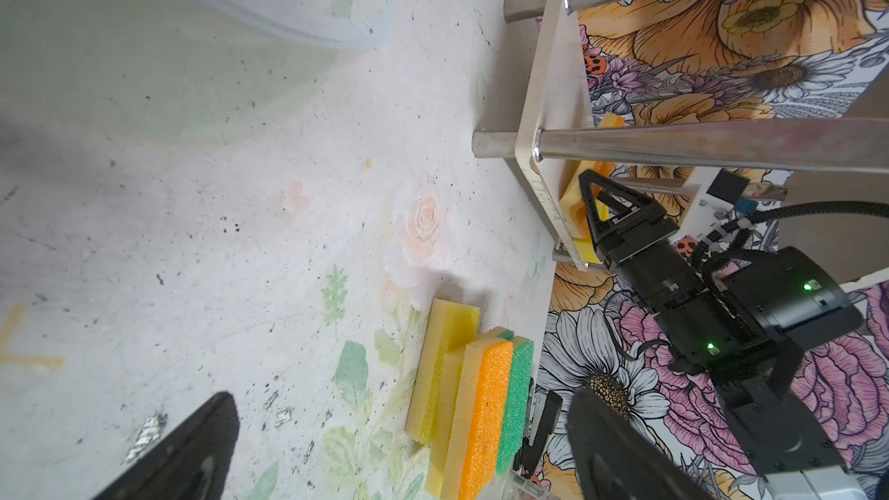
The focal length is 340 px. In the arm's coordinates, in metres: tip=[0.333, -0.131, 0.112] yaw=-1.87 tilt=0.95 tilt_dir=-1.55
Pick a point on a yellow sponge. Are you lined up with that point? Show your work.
Yellow sponge: at (452, 319)
Spot straight below the gripper: (225, 306)
Error right in the image: about 0.184 m
Error up in the image: about -0.078 m
Image right, in the arm's axes = (cos(yaw), sin(yaw)) = (cos(-1.87), sin(-1.87)) = (-0.295, -0.956)
Image up, in the arm's axes = (-sin(yaw), cos(yaw)) = (0.956, -0.295)
Move = error right * image right + error up * image up = 0.184 * (-0.295, -0.956) + (-0.078) * (0.956, -0.295) = (-0.129, -0.153) m
Goal = tip + move = (0.333, -0.131) + (-0.129, -0.153) = (0.204, -0.284) m
Length of the move = sqrt((-0.129)^2 + (-0.153)^2) = 0.200 m
Lined up (within 0.02 m)? 0.200 >= 0.02, so no
